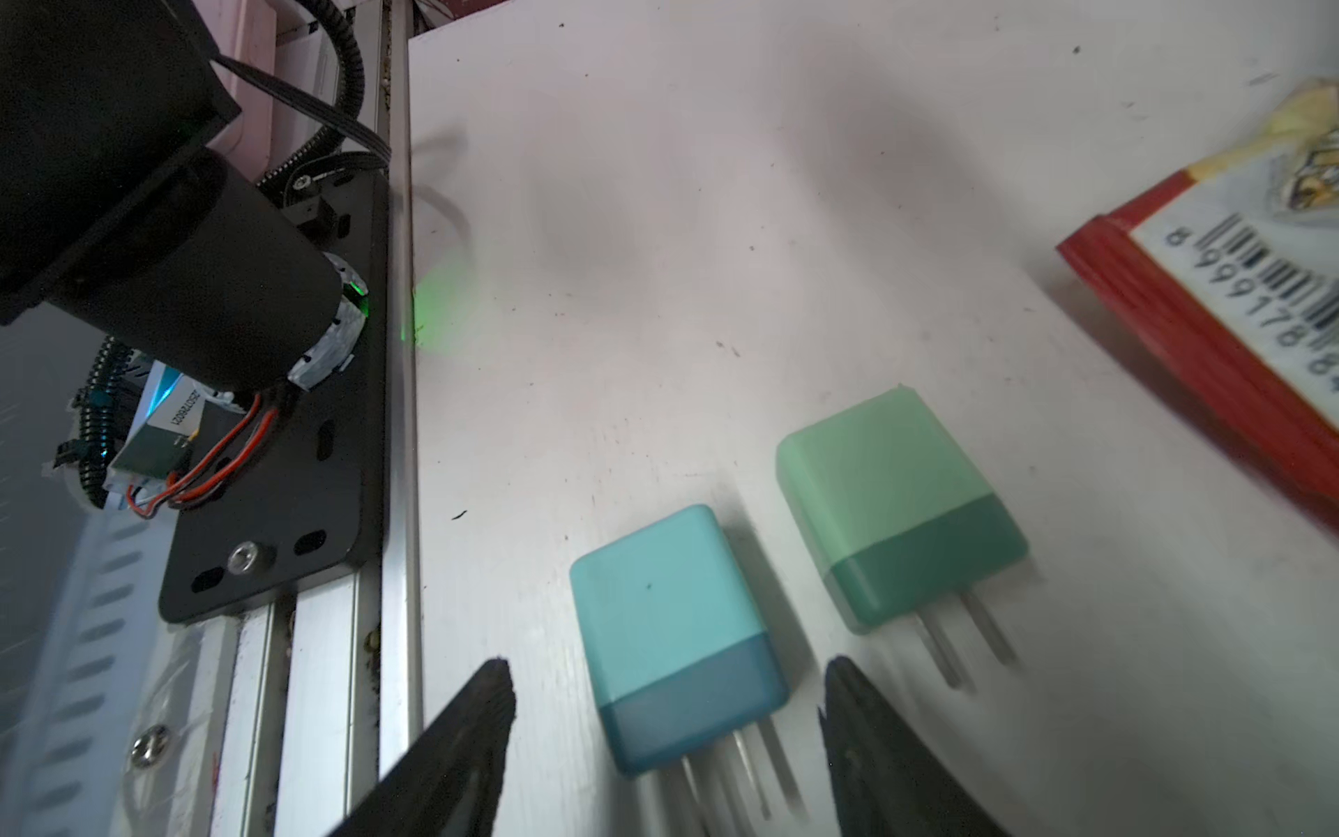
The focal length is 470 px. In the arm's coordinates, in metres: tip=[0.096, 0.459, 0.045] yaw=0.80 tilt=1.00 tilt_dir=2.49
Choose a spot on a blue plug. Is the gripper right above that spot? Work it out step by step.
Blue plug: at (674, 623)
Going straight down, the gripper lands at: (670, 680)
Error right in the image ≈ 0.001 m
Error up in the image ≈ 0.011 m
Image right, in the arm's axes = (cos(yaw), sin(yaw)) = (cos(0.80), sin(0.80)) = (0.697, 0.717)
Image up, in the arm's axes = (-sin(yaw), cos(yaw)) = (-0.717, 0.697)
Move = error right * image right + error up * image up = 0.001 * (0.697, 0.717) + 0.011 * (-0.717, 0.697) = (-0.007, 0.008) m
New position = tip + move = (0.096, 0.459) + (-0.007, 0.008) = (0.089, 0.467) m
Length of the move = sqrt((-0.007)^2 + 0.008^2) = 0.011 m
Lined up (within 0.02 m)? 0.011 < 0.02, so yes
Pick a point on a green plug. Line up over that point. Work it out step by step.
Green plug: at (898, 508)
Going straight down, the gripper lands at: (670, 680)
Error right in the image ≈ 0.053 m
Error up in the image ≈ 0.031 m
Image right, in the arm's axes = (cos(yaw), sin(yaw)) = (cos(0.80), sin(0.80)) = (0.697, 0.717)
Image up, in the arm's axes = (-sin(yaw), cos(yaw)) = (-0.717, 0.697)
Move = error right * image right + error up * image up = 0.053 * (0.697, 0.717) + 0.031 * (-0.717, 0.697) = (0.015, 0.060) m
New position = tip + move = (0.096, 0.459) + (0.015, 0.060) = (0.111, 0.519) m
Length of the move = sqrt(0.015^2 + 0.060^2) = 0.062 m
Lined up before the move (within 0.02 m)? 0.062 >= 0.02, so no
